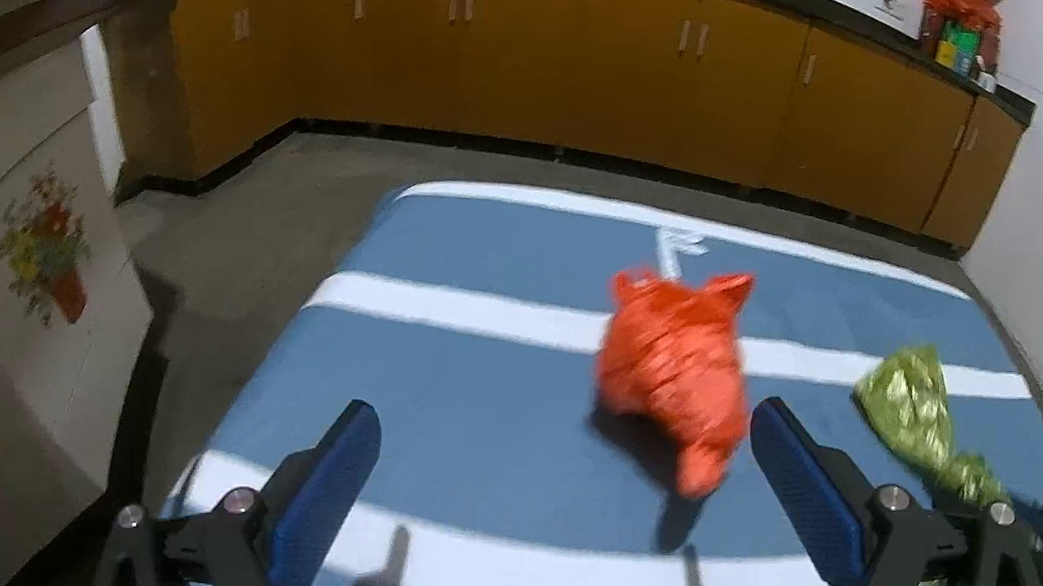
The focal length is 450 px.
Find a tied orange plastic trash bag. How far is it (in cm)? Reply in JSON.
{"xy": [674, 375], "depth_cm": 15.7}
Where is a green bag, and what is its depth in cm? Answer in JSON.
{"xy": [917, 411], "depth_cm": 18.0}
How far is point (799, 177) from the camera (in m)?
1.450
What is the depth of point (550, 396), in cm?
20.1
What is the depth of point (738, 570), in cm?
13.9
